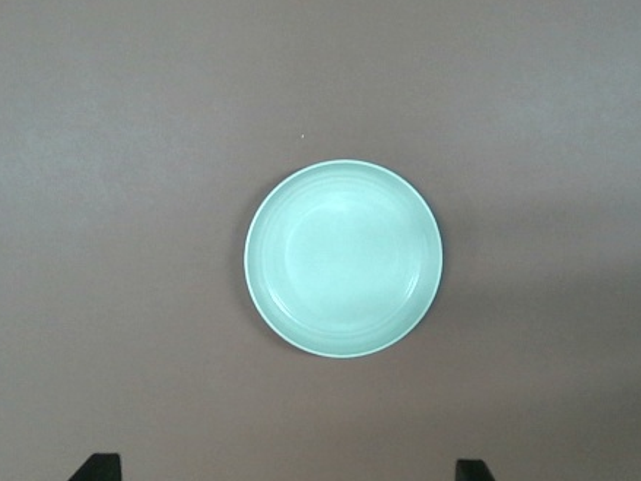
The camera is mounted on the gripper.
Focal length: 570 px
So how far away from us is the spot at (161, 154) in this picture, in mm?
524 millimeters
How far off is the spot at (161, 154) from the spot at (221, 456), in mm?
299 millimeters
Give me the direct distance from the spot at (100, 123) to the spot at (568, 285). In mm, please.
459 millimeters
